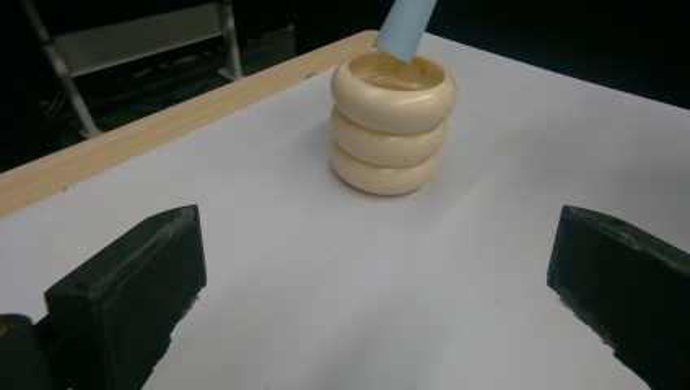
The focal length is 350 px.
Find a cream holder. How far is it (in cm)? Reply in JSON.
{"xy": [394, 96], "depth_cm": 25.7}
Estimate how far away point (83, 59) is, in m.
1.37
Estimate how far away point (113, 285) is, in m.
0.06
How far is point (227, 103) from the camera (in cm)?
46.6
